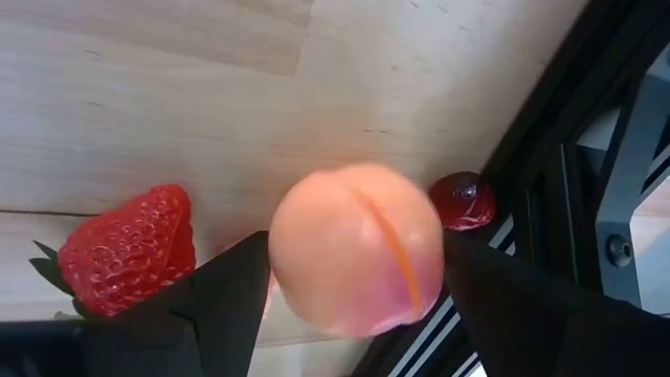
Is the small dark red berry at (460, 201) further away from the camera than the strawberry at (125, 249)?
Yes

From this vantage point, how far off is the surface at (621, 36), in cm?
Approx. 9.3 cm

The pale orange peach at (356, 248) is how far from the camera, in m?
Approx. 0.091 m

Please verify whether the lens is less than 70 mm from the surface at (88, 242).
No

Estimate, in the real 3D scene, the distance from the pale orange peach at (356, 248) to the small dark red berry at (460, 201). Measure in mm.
Approx. 49 mm

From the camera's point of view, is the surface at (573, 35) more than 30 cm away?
No

